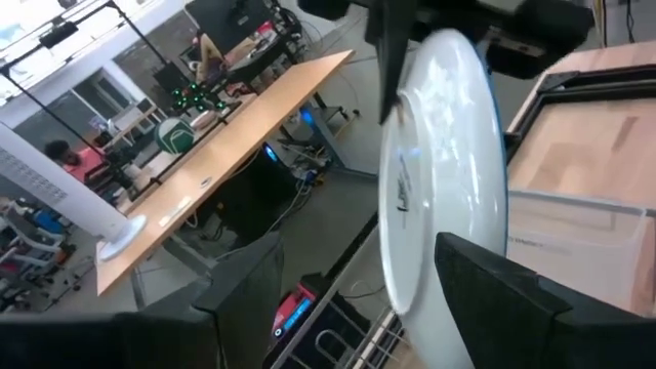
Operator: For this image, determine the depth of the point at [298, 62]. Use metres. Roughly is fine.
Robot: Roughly 2.8 metres.
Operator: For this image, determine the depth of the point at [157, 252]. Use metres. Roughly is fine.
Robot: Roughly 3.3 metres.
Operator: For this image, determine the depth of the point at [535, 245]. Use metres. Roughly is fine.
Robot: Roughly 0.3 metres.
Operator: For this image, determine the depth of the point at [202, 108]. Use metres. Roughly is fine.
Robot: Roughly 2.7 metres.
